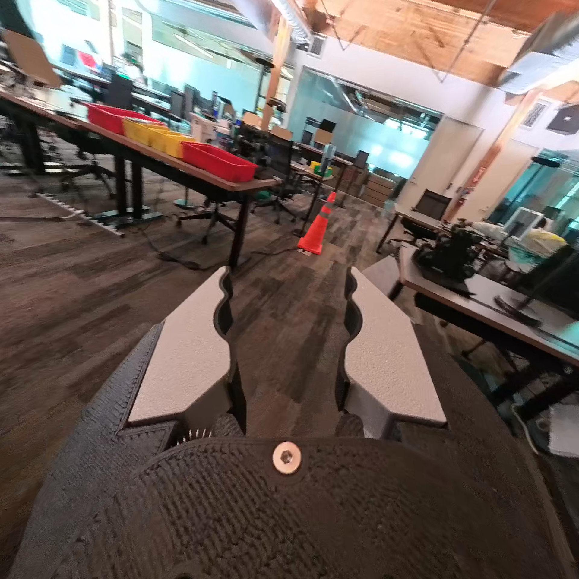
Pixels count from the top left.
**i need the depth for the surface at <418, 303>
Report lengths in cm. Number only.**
137.4

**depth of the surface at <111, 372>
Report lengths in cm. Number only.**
112.7

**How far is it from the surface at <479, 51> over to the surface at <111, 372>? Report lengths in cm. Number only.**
690.8

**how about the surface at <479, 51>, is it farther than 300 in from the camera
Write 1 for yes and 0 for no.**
0

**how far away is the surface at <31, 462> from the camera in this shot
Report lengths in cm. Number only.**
81.9

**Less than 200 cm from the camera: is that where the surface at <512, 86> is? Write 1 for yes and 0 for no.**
0

